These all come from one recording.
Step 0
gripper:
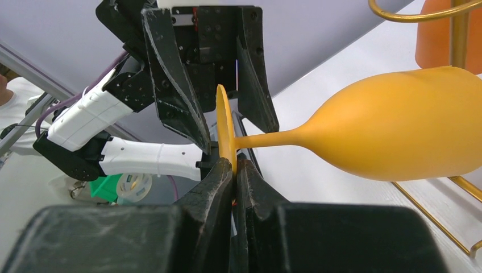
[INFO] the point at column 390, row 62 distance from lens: 54.7 cm
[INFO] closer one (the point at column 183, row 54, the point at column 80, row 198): The point at column 183, row 54
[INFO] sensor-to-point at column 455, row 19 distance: 16.9 cm
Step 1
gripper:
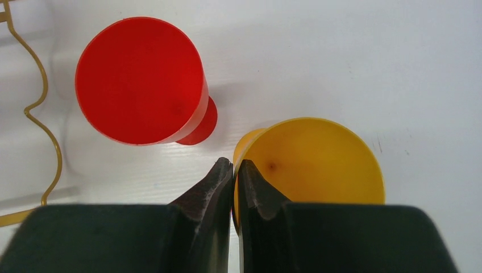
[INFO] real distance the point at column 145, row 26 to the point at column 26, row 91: 27.3 cm
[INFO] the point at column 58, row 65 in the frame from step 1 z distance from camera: 32.4 cm
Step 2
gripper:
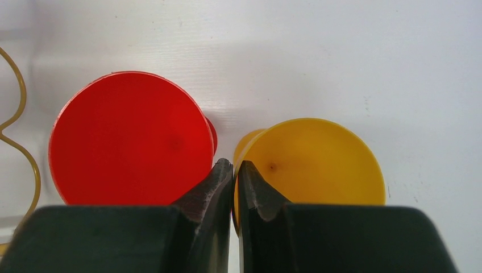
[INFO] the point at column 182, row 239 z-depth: 4.5 cm
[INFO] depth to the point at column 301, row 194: 17.7 cm
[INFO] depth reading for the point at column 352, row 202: 15.1 cm
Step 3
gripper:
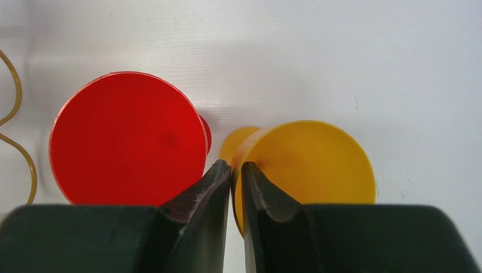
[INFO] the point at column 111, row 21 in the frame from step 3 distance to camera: 28.7 cm
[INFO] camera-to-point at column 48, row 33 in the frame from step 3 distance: 28.3 cm
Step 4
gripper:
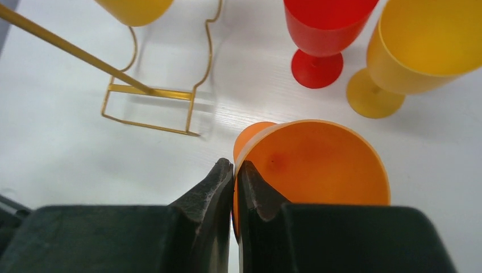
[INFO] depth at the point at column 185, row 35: 42.9 cm
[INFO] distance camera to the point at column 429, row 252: 3.1 cm
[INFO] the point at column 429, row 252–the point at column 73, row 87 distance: 58.1 cm
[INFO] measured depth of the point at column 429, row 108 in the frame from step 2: 29.9 cm
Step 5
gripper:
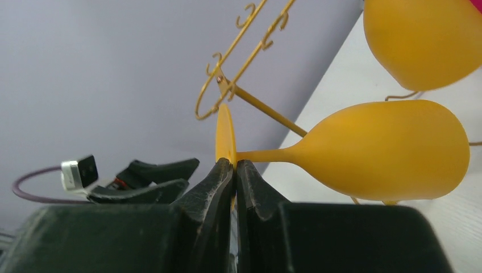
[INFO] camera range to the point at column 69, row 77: 55.9 cm
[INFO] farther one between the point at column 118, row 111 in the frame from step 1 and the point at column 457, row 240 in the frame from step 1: The point at column 457, row 240 in the frame from step 1
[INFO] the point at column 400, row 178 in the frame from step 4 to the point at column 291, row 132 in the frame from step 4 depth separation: 17.6 cm
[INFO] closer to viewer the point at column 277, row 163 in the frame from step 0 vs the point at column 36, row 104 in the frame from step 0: The point at column 277, row 163 in the frame from step 0
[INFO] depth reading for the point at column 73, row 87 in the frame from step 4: 47.9 cm
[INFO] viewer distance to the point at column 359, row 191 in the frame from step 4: 14.0 cm
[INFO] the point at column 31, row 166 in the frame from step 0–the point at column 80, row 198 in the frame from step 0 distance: 52.5 cm
